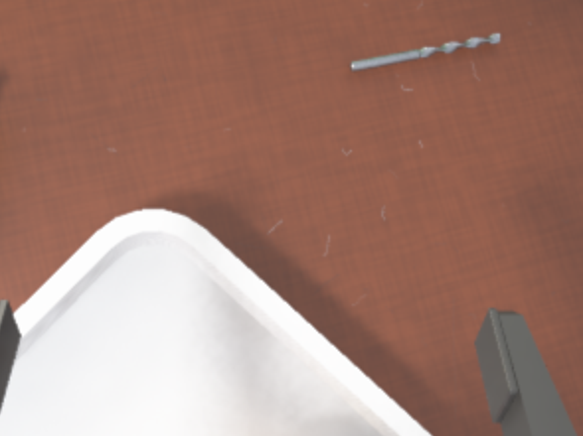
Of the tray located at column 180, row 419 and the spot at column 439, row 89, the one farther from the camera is the spot at column 439, row 89.
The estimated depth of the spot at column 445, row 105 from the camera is 29.5 cm.
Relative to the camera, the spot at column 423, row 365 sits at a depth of 27.0 cm.
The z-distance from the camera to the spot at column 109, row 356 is 24.8 cm.
